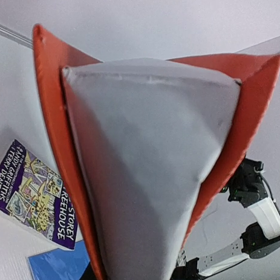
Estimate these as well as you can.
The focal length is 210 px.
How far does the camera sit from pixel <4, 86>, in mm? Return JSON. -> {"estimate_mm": 345}
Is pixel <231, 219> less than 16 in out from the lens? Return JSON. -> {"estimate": false}
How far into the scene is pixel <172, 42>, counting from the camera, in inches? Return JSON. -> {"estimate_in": 26}
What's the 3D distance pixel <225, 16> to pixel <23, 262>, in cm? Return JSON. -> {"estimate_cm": 84}
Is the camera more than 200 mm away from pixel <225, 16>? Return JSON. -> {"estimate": true}
